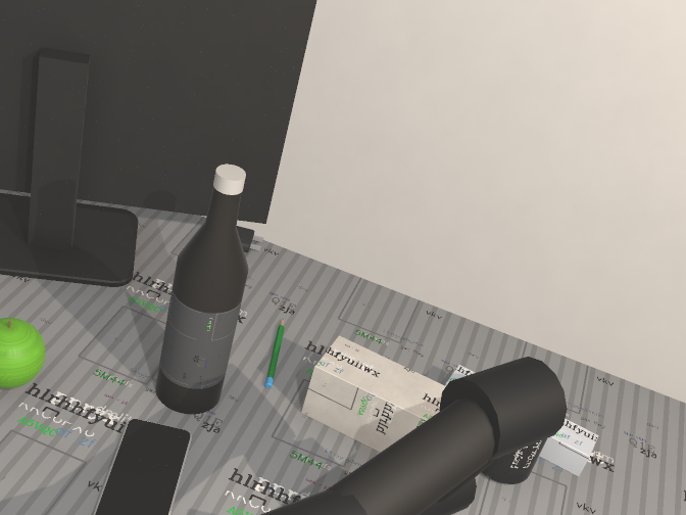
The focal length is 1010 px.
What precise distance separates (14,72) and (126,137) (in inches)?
5.98

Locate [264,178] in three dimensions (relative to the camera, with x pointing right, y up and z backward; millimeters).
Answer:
(-101, 103, -1303)

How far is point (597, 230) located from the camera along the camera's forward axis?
1528 millimetres

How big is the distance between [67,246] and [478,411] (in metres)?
0.689

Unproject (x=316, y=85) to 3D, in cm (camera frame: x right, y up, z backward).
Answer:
(-4.0, 26.5, -154.9)

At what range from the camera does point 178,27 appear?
3.830 feet

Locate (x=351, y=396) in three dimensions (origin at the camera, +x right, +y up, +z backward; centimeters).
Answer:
(1.0, -15.7, -113.6)

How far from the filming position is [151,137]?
1250 millimetres

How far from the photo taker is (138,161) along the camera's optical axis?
126.8cm

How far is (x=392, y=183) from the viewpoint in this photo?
159.5 cm

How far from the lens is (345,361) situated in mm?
1155

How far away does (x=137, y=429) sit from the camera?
1.088 meters

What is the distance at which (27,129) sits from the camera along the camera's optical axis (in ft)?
4.016

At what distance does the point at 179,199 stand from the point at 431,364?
1.286 feet

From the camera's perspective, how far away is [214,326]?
1.064 metres

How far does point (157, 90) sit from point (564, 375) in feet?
2.128
